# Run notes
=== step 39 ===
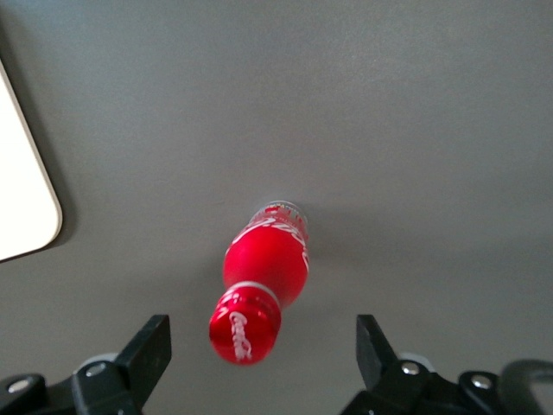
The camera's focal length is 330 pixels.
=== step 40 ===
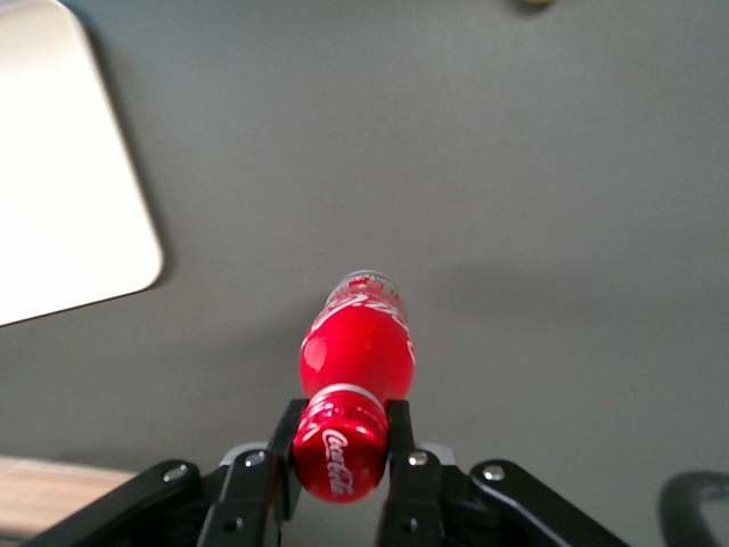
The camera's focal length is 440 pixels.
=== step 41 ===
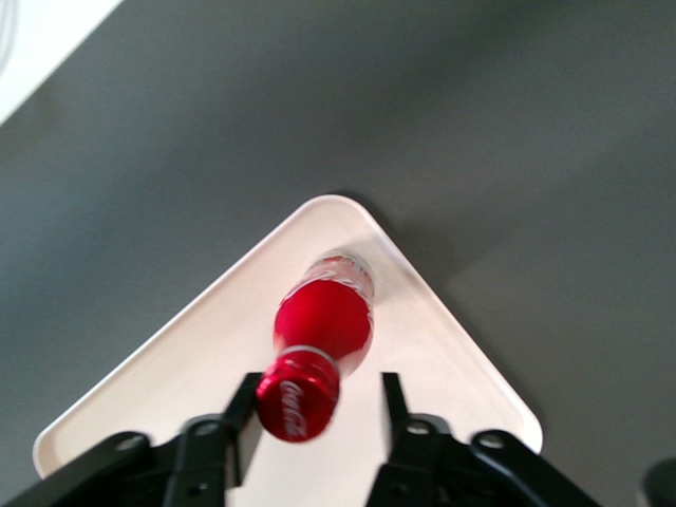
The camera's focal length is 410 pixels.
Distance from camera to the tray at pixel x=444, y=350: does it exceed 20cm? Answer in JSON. {"estimate": true}
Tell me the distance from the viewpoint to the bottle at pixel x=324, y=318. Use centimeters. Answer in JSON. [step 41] {"estimate_cm": 17.4}
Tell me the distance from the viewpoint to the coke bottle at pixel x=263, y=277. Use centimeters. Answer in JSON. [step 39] {"estimate_cm": 15.5}
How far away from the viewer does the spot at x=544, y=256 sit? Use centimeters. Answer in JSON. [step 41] {"estimate_cm": 29.8}
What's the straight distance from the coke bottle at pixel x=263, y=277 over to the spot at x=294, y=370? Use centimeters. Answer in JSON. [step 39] {"estimate_cm": 21.6}
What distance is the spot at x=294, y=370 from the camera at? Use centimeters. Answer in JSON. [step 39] {"estimate_cm": 32.8}
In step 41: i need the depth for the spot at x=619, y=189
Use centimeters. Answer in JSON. {"estimate_cm": 28.7}
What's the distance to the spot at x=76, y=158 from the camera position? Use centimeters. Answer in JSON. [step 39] {"estimate_cm": 30.7}
